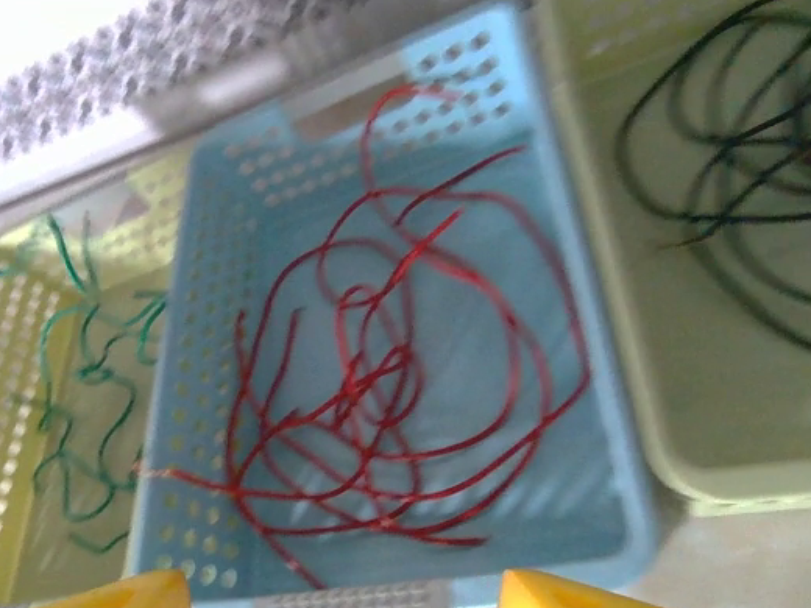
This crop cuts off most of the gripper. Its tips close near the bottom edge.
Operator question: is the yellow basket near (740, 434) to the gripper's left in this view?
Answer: no
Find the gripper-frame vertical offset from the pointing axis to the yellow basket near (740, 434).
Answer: down: 61 mm
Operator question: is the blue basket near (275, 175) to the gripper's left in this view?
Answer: yes
